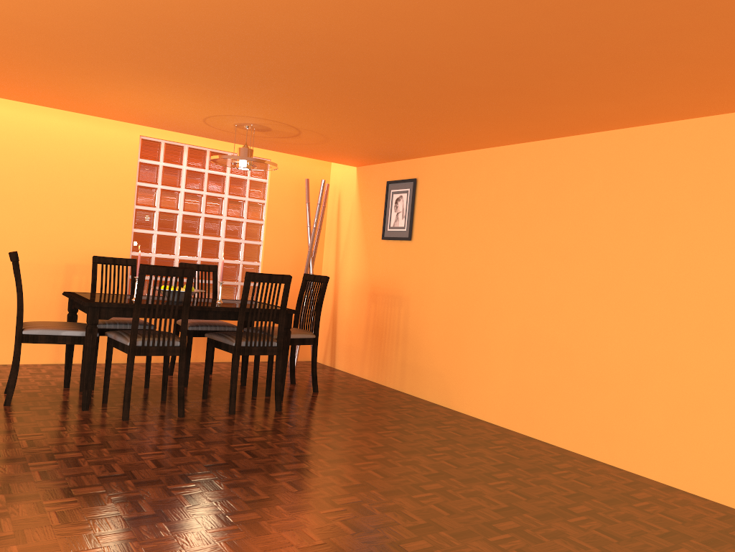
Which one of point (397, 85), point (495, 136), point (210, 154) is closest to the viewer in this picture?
point (397, 85)

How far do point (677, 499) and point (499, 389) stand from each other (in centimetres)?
127

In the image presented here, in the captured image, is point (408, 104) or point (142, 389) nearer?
point (408, 104)

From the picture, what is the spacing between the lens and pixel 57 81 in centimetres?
336

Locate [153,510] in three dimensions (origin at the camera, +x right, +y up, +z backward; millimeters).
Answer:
(-725, -796, -2161)

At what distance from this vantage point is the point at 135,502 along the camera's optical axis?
87.1 inches

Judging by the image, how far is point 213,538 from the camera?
199cm

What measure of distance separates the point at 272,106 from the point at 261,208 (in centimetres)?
195

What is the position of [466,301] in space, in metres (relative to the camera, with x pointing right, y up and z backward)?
(0.65, -0.17, -4.16)

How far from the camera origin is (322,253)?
5716 mm

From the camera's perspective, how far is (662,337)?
9.95 feet

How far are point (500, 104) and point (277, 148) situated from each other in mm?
2201

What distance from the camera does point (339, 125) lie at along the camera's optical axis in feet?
12.5

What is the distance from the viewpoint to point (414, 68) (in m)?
2.61

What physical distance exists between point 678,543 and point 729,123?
1.80m

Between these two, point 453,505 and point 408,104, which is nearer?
point 453,505

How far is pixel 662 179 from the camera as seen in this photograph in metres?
3.09

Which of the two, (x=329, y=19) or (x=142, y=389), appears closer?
(x=329, y=19)

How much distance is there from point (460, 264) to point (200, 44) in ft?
7.47

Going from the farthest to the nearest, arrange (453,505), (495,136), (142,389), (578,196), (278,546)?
(142,389), (495,136), (578,196), (453,505), (278,546)

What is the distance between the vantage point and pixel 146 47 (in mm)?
2642

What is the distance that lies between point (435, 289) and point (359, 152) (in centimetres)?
115

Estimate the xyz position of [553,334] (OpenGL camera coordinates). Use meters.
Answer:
(1.04, -0.33, -3.56)
